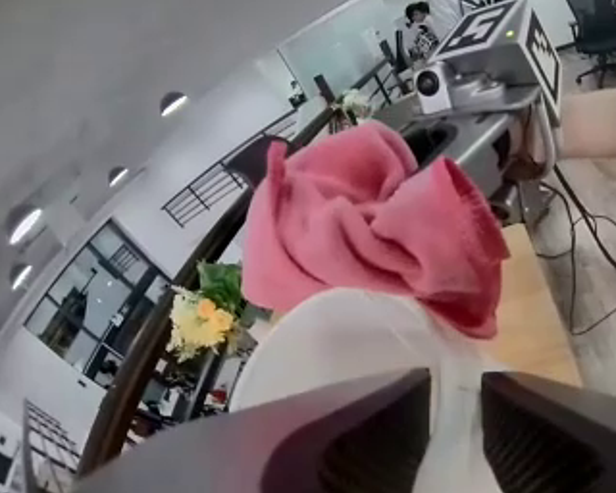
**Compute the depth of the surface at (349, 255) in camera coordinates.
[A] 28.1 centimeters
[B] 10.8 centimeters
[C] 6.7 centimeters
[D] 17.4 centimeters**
B

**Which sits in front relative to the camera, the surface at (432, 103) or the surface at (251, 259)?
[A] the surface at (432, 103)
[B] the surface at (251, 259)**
B

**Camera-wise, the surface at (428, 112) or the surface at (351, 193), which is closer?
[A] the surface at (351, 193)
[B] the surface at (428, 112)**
A

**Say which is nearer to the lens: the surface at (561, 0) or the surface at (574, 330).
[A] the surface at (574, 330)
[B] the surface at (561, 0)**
A

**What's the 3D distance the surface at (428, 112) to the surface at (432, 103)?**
0.7 centimeters

